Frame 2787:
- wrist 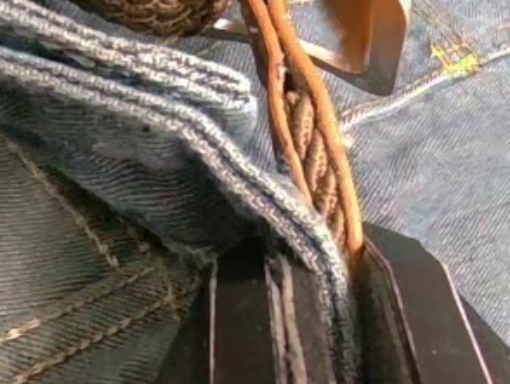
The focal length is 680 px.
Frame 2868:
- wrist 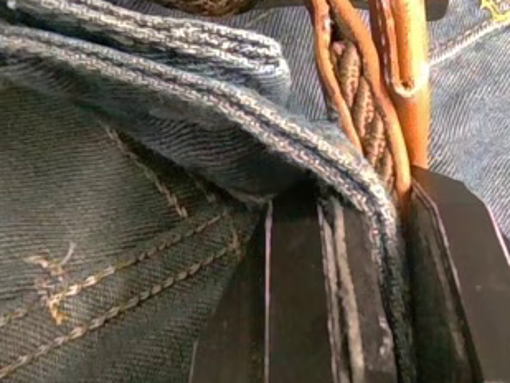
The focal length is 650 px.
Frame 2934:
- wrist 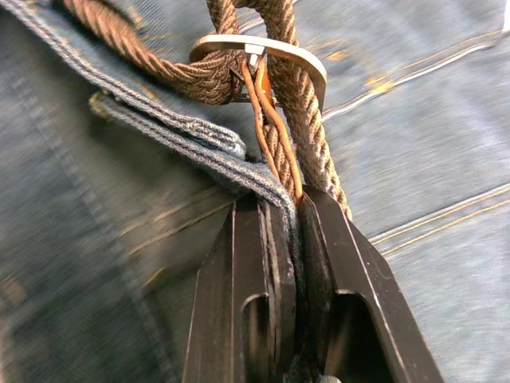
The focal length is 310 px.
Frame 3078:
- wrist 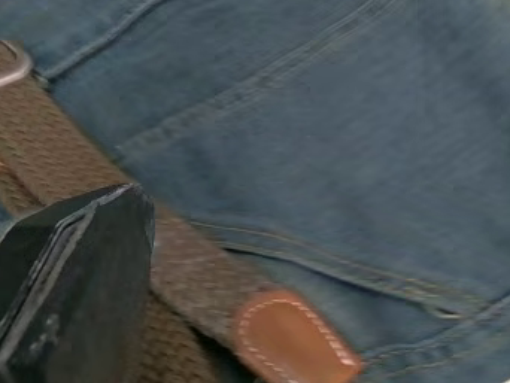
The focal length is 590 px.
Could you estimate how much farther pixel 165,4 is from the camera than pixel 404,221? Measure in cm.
That's about 6.7 centimetres.

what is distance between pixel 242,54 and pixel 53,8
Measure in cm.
Just about 10.4 centimetres.

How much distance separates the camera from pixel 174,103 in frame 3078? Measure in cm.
26.1 centimetres from the camera.

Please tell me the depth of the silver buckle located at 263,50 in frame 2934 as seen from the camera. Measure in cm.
The silver buckle located at 263,50 in frame 2934 sits about 8.5 centimetres away.

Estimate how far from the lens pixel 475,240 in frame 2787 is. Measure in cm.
Depth: 13.3 centimetres.

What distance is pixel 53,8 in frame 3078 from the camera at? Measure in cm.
The depth is 30.0 centimetres.

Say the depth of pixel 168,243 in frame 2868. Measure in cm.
Depth: 11.0 centimetres.

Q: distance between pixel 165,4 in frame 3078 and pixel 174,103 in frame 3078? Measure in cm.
About 6.3 centimetres.

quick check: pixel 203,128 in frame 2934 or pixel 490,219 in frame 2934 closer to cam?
Pretty sure it's pixel 203,128 in frame 2934.

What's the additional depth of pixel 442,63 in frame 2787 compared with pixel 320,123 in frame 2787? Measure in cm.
Pixel 442,63 in frame 2787 sits 7.2 centimetres further back.

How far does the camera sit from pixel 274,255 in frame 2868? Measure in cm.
The camera is 6.8 centimetres from pixel 274,255 in frame 2868.

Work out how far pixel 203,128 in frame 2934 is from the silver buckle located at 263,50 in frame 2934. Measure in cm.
~2.8 centimetres

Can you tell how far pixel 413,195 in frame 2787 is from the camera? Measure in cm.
I'd say 13.5 centimetres.

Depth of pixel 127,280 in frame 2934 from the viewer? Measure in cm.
Somewhere near 10.9 centimetres.

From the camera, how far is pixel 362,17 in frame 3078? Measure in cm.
I'd estimate 27.7 centimetres.

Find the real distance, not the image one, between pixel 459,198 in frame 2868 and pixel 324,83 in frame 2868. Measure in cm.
Best guess: 2.3 centimetres.

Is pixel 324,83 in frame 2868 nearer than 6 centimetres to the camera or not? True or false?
False

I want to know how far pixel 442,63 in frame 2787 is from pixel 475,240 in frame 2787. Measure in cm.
I'd say 4.5 centimetres.

